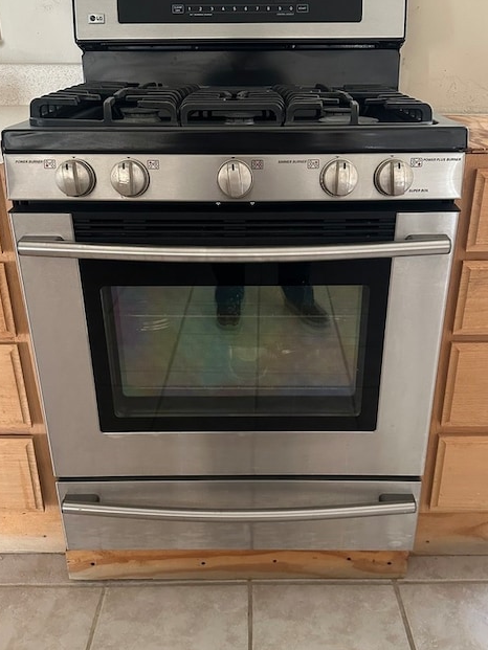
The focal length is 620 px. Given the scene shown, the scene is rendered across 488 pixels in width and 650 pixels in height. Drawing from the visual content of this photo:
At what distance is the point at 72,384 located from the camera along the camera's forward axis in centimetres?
119

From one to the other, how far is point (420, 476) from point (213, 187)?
2.37ft

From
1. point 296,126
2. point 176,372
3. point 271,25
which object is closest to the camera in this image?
point 296,126

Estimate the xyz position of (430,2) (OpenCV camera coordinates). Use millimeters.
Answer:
(458, -789, 1534)

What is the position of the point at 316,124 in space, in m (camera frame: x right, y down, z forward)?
(0.12, -0.33, 1.02)

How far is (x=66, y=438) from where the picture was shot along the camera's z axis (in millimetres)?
1239

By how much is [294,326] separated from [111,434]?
16.6 inches

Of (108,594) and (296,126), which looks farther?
(108,594)

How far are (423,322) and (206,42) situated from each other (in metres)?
0.83

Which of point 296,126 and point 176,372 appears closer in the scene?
point 296,126

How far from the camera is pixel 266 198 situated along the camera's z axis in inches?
40.6

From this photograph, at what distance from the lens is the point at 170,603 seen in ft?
4.42

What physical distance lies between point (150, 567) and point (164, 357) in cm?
53

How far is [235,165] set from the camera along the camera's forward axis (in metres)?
1.00

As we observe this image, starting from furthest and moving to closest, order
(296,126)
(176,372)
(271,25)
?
(271,25) → (176,372) → (296,126)

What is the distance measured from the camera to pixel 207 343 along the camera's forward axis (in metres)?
1.18

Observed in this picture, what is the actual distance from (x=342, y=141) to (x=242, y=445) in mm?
606

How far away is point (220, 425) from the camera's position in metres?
1.23

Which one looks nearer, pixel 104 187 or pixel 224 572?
pixel 104 187

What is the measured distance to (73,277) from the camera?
110cm

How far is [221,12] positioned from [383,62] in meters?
0.40

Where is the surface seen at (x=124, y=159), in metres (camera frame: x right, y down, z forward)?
(-0.19, -0.26, 1.01)

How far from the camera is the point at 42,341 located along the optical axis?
116 cm
